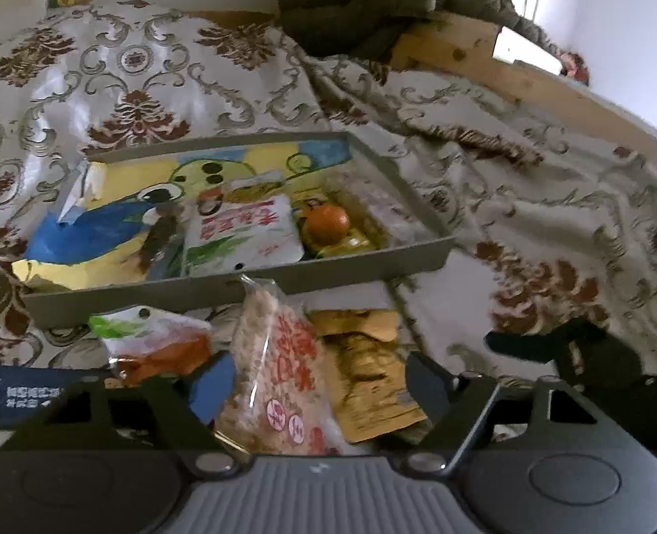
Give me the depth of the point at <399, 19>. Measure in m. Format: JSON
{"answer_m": 0.613}

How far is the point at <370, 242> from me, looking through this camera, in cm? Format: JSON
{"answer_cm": 30.9}

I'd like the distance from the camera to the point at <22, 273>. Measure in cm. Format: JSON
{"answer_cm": 18.6}

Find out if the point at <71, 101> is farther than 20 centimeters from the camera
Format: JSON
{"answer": true}

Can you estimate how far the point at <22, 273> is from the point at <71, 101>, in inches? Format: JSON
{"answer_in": 13.4}

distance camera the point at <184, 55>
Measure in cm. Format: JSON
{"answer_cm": 50.4}

